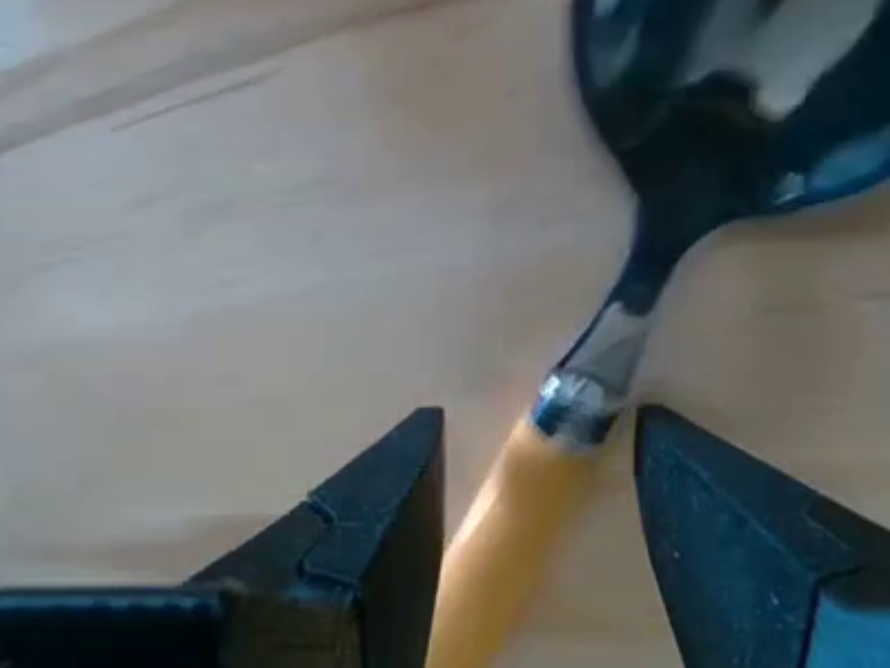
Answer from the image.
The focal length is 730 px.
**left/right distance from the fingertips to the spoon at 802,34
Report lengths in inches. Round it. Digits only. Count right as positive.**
1

